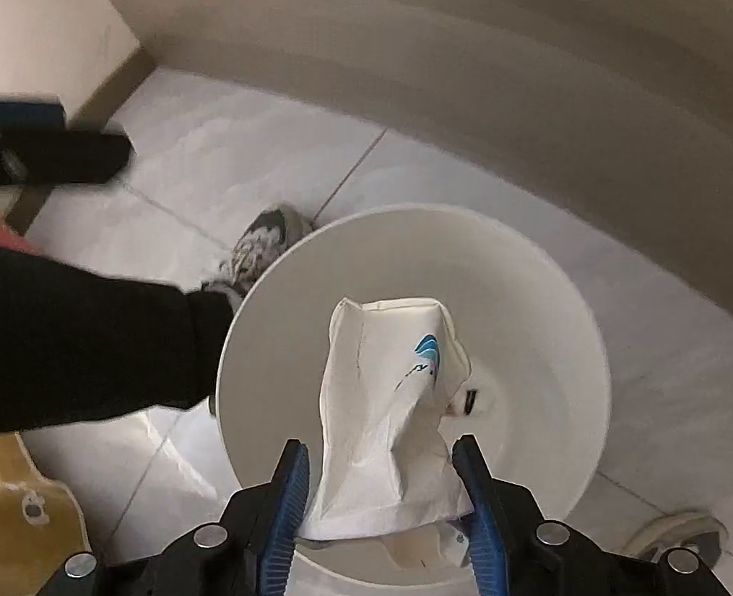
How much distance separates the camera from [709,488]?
38.4 centimetres

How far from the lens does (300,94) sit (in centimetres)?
70.1

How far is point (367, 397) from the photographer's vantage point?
0.357ft

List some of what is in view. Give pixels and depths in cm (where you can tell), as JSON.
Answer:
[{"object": "blue logo", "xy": [427, 347], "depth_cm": 11.7}, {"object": "yellow patterned rug", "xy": [9, 517]}, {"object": "bin", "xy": [261, 292], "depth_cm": 29.0}]

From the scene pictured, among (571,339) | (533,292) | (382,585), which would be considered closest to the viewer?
(382,585)

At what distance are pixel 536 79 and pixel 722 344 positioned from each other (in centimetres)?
40.2

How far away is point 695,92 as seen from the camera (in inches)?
10.46

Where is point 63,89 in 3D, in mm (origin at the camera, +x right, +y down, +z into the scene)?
(-666, -482, 739)

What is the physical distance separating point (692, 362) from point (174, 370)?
1.911ft

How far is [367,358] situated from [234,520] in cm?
5.6

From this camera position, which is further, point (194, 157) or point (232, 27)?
point (194, 157)

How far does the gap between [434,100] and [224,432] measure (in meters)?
0.46

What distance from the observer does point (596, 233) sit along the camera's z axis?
529mm

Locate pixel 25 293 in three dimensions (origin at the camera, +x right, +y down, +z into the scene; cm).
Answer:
(-23.6, -1.0, 24.3)

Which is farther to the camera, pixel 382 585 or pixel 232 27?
pixel 232 27

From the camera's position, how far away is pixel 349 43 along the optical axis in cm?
50.7

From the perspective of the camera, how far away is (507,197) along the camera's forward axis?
0.57 metres

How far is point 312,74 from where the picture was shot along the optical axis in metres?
0.62
